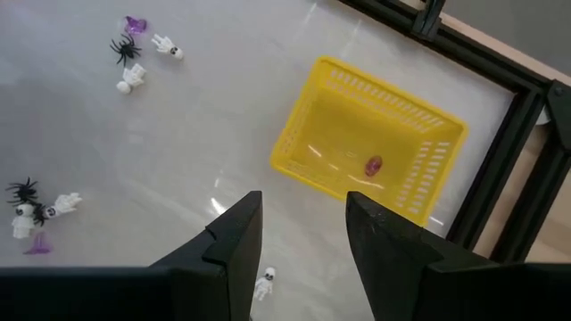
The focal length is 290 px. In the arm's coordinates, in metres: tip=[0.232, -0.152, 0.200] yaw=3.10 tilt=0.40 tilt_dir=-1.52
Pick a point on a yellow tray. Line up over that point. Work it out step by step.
Yellow tray: at (358, 120)
Spot straight below the gripper: (301, 183)
Error right in the picture ≈ 0.061 m
Error up in the picture ≈ 0.069 m
Picture right, in the arm's axes = (cos(yaw), sin(yaw)) = (cos(3.10), sin(3.10)) = (-0.999, 0.042)
Picture up, in the arm's axes = (-sin(yaw), cos(yaw)) = (-0.042, -0.999)
Move = error right × picture right + error up × picture up = 0.061 × (-0.999, 0.042) + 0.069 × (-0.042, -0.999) = (-0.064, -0.066) m
Target = tip + move = (0.232, -0.152) + (-0.064, -0.066) = (0.168, -0.218) m
Length of the move = √((-0.064)² + (-0.066)²) = 0.092 m
Lined up before moving (within 0.02 m)? 0.092 ≥ 0.02, so no
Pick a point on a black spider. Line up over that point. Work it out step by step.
Black spider: at (126, 49)
Spot straight below the gripper: (301, 183)
Error right in the picture ≈ -0.190 m
Error up in the picture ≈ 0.144 m
Picture right, in the arm's axes = (cos(yaw), sin(yaw)) = (cos(3.10), sin(3.10)) = (-0.999, 0.042)
Picture up, in the arm's axes = (-sin(yaw), cos(yaw)) = (-0.042, -0.999)
Move = error right × picture right + error up × picture up = -0.190 × (-0.999, 0.042) + 0.144 × (-0.042, -0.999) = (0.184, -0.152) m
Target = tip + move = (0.232, -0.152) + (0.184, -0.152) = (0.416, -0.304) m
Length of the move = √(0.184² + (-0.152)²) = 0.239 m
Lined up before moving (within 0.02 m)? 0.239 ≥ 0.02, so no
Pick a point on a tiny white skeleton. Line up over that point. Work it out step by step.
Tiny white skeleton: at (167, 48)
Spot straight below the gripper: (301, 183)
Error right in the picture ≈ -0.142 m
Error up in the picture ≈ 0.142 m
Picture right, in the arm's axes = (cos(yaw), sin(yaw)) = (cos(3.10), sin(3.10)) = (-0.999, 0.042)
Picture up, in the arm's axes = (-sin(yaw), cos(yaw)) = (-0.042, -0.999)
Move = error right × picture right + error up × picture up = -0.142 × (-0.999, 0.042) + 0.142 × (-0.042, -0.999) = (0.136, -0.148) m
Target = tip + move = (0.232, -0.152) + (0.136, -0.148) = (0.368, -0.300) m
Length of the move = √(0.136² + (-0.148)²) = 0.201 m
Lined up before moving (within 0.02 m)? 0.201 ≥ 0.02, so no
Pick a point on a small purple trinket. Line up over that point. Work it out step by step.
Small purple trinket: at (136, 27)
Spot straight below the gripper: (301, 183)
Error right in the picture ≈ -0.180 m
Error up in the picture ≈ 0.169 m
Picture right, in the arm's axes = (cos(yaw), sin(yaw)) = (cos(3.10), sin(3.10)) = (-0.999, 0.042)
Picture up, in the arm's axes = (-sin(yaw), cos(yaw)) = (-0.042, -0.999)
Move = error right × picture right + error up × picture up = -0.180 × (-0.999, 0.042) + 0.169 × (-0.042, -0.999) = (0.173, -0.176) m
Target = tip + move = (0.232, -0.152) + (0.173, -0.176) = (0.405, -0.328) m
Length of the move = √(0.173² + (-0.176)²) = 0.247 m
Lined up before moving (within 0.02 m)? 0.247 ≥ 0.02, so no
